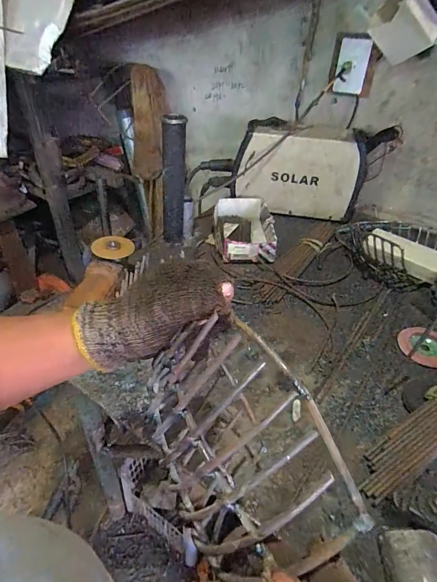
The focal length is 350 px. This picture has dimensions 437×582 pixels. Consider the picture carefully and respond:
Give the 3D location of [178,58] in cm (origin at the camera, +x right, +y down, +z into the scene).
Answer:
(-14.6, -85.5, 128.4)

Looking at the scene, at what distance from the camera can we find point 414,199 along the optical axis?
1009mm

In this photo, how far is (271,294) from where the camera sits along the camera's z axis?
748 mm

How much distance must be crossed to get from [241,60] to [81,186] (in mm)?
739

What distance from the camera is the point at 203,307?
0.24 metres

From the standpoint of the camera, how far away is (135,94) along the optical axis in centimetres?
113.8

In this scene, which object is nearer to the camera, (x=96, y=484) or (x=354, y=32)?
(x=354, y=32)

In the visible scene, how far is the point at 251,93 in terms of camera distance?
3.748ft

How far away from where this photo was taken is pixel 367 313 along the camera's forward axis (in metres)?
0.72

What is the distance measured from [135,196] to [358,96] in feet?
2.89

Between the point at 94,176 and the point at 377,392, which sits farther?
the point at 94,176

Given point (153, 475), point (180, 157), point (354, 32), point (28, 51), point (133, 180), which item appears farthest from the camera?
point (133, 180)

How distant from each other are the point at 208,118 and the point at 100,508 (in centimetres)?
140.1

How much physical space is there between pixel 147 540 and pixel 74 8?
1.57 metres

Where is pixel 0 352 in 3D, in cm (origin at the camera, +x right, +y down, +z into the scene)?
(-18.7, 5.3, 30.1)

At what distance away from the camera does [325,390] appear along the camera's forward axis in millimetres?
575

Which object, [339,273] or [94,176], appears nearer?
[339,273]

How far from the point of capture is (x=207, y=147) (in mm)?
1361

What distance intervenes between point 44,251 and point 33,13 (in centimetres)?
95.2

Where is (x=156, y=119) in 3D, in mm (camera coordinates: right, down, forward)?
(-211, -583, 1185)

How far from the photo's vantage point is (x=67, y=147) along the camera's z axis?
1.49 meters

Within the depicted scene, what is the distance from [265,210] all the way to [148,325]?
31.09 inches

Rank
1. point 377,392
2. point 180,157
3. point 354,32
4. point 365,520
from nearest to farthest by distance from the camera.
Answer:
point 365,520
point 377,392
point 180,157
point 354,32
